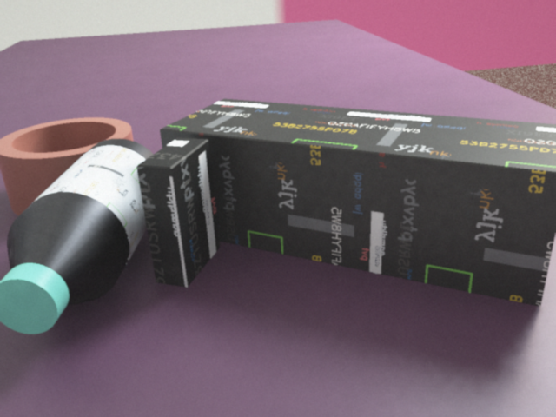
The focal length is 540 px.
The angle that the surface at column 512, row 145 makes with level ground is 0°.
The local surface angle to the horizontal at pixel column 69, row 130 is 90°.
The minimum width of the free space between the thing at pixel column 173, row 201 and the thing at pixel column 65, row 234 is 0.4 inches.
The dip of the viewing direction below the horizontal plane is 26°.
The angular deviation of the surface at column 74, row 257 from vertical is 29°.
